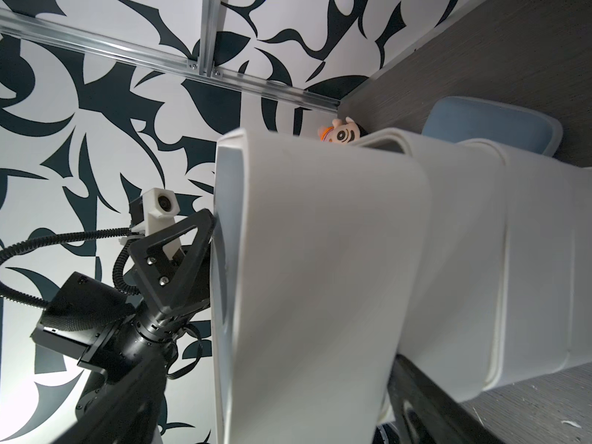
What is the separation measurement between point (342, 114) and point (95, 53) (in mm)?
644

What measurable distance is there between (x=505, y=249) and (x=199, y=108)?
0.705 metres

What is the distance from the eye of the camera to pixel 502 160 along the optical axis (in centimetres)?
12.7

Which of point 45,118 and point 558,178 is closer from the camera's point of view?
point 558,178

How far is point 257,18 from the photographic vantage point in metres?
0.487

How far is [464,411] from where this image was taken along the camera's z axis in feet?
0.220

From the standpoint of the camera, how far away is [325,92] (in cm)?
73.8

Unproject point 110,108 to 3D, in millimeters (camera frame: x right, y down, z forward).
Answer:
(-453, -257, 574)

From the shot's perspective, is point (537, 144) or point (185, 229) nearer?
point (185, 229)

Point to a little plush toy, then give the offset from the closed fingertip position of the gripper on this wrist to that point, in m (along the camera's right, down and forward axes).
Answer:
(339, 132), offset (0.108, -0.250, 0.510)

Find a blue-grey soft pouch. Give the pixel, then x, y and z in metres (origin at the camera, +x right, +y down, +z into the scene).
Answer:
(489, 119), at (0.257, -0.127, 0.354)

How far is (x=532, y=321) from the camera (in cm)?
13.3

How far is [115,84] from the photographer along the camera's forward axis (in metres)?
0.576

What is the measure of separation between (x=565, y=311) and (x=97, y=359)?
385 millimetres

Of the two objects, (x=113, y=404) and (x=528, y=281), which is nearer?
(x=113, y=404)

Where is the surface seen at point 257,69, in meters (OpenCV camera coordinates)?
(-0.104, -0.370, 0.645)

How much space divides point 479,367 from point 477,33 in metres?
0.491

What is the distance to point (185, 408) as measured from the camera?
65.8 centimetres

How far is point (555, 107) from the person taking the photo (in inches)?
12.90
